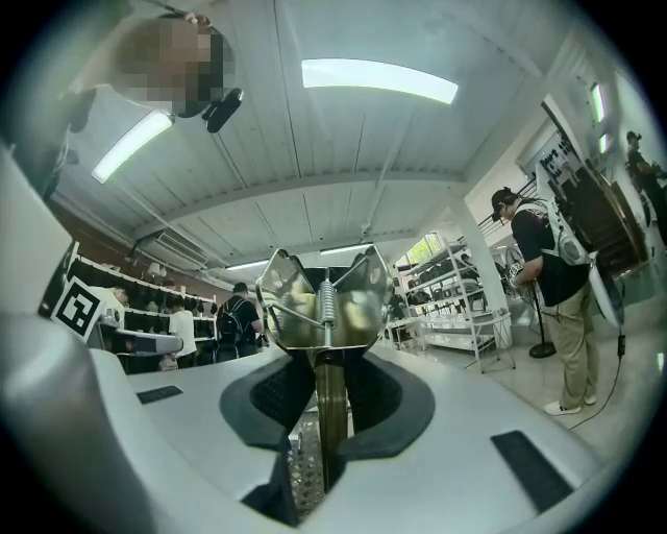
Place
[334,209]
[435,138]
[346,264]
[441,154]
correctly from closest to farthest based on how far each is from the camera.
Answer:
1. [435,138]
2. [441,154]
3. [334,209]
4. [346,264]

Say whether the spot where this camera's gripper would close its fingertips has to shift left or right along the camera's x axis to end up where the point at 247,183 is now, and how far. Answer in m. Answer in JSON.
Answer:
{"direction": "left", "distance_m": 1.070}

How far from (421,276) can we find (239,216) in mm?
3668

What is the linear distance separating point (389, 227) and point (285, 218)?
232.6 centimetres

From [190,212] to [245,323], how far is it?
67.59 inches

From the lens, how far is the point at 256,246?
3256mm

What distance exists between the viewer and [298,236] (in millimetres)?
3204

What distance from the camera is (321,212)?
2.61 m

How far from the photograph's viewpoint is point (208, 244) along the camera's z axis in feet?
9.01

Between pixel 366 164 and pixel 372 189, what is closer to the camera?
pixel 366 164

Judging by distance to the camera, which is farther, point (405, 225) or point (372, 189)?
point (405, 225)

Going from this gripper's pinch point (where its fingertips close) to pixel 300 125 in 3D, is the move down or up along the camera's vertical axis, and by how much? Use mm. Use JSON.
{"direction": "up", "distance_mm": 1420}

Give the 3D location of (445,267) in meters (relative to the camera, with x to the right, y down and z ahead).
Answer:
(1.974, 0.047, 2.391)

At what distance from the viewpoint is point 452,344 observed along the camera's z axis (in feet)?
7.20

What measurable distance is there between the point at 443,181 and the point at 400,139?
1042 millimetres

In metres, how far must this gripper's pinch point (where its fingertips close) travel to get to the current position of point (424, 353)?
3.58

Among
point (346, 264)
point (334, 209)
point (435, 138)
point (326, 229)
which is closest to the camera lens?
point (435, 138)

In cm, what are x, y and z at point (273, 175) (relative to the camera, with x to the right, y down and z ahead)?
(-72.6, -110.9, 174.2)

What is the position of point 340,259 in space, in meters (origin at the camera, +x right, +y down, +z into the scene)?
(0.249, -0.169, 4.702)

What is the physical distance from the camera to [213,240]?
2658mm

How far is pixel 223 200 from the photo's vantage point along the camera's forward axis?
173.2 cm

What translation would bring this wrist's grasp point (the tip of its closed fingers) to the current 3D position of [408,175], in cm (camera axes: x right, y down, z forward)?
(107.3, -130.2, 180.4)

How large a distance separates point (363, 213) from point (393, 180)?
98.1cm

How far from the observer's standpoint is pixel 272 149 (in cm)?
141.4

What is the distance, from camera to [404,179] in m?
1.88

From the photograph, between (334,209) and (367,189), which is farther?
(334,209)

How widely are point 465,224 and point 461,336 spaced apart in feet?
6.85
